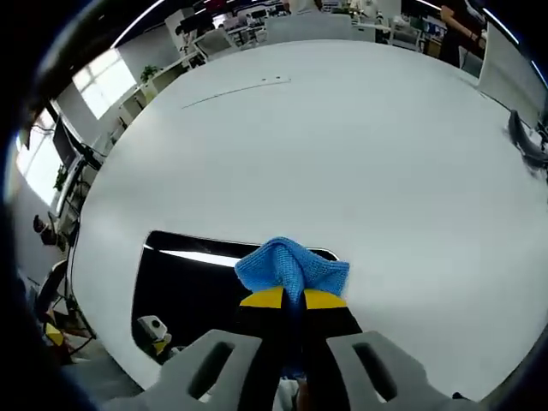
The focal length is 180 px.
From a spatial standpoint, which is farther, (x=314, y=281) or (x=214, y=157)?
(x=214, y=157)

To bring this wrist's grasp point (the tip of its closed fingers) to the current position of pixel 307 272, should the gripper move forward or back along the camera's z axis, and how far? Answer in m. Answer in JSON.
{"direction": "back", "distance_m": 0.024}

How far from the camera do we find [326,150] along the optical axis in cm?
19.7

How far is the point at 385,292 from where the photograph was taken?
0.380 feet

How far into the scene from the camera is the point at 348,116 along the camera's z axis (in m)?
0.223

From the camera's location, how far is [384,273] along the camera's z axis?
0.404 feet

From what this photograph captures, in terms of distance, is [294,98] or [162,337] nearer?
[162,337]

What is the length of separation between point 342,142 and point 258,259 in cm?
16.5

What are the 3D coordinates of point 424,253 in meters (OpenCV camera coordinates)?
(0.125, 0.040, 0.121)

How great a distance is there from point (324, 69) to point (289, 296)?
46.1 centimetres

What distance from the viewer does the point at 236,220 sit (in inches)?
6.88

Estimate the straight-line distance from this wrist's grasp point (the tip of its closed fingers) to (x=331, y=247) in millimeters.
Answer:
39

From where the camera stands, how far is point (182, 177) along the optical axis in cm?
22.7

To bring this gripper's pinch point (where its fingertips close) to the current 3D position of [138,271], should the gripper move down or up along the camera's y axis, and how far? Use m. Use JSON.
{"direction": "down", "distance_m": 0.024}

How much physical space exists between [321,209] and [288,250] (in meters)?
0.066

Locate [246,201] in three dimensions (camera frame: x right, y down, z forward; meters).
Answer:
(-0.039, -0.007, 0.184)

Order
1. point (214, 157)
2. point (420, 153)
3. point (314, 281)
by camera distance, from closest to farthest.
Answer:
1. point (314, 281)
2. point (420, 153)
3. point (214, 157)

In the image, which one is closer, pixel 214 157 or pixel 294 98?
pixel 214 157

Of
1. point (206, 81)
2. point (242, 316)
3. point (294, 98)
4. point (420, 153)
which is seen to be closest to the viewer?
point (242, 316)

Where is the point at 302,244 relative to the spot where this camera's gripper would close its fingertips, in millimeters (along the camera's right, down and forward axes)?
(5, -25, 22)

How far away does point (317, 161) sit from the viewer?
0.191 m

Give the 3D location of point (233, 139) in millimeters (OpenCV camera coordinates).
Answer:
(-73, -102, 243)

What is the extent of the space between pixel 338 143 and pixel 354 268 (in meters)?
0.143

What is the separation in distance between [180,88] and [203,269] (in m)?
0.772

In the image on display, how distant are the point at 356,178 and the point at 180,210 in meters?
0.207

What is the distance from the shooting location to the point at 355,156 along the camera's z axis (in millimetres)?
185

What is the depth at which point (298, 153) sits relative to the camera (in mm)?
202
